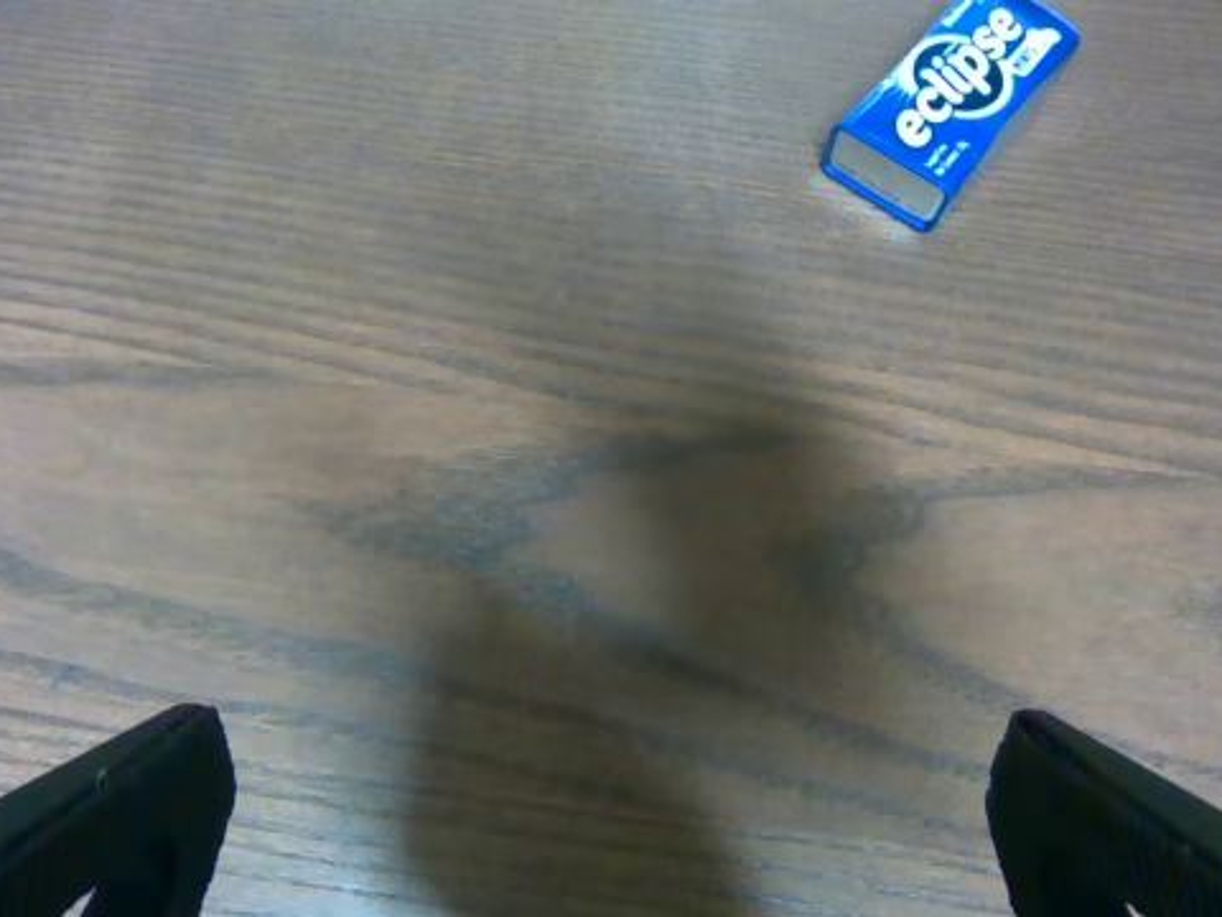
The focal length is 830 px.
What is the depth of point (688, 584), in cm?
20.4
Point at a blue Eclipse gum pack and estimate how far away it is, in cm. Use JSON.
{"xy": [907, 149], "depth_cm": 22.6}
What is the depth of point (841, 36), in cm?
27.0
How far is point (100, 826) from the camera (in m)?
0.074
